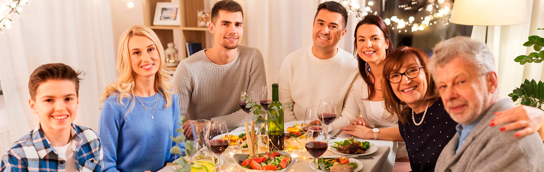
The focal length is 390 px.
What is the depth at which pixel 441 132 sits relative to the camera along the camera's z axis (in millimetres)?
1618

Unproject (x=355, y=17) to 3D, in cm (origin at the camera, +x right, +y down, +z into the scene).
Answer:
(68, -55, 321)

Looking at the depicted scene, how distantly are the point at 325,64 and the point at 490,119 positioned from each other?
1548mm

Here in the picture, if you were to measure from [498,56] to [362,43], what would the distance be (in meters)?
1.32

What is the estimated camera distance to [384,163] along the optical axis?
1.75 meters

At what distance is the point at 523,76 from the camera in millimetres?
2943

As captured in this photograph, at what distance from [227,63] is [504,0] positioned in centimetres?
181

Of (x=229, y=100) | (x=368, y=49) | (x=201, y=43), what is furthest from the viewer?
(x=201, y=43)

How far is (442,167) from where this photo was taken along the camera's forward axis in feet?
4.16

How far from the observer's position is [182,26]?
11.6 ft

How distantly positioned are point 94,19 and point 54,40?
48 centimetres

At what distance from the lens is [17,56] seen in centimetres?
285

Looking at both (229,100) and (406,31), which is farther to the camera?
(406,31)

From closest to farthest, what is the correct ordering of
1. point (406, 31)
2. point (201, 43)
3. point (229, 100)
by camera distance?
point (229, 100) < point (406, 31) < point (201, 43)

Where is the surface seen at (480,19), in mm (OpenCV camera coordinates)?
(1342, -425, 2545)

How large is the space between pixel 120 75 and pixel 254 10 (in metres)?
1.81

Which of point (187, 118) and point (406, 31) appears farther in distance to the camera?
point (406, 31)

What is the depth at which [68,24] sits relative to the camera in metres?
3.30

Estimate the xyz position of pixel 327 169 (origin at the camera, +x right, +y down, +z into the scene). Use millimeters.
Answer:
(212, 322, 1520)

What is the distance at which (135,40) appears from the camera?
1882mm

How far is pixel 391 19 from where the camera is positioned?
3236 millimetres

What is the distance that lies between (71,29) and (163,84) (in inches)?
69.5
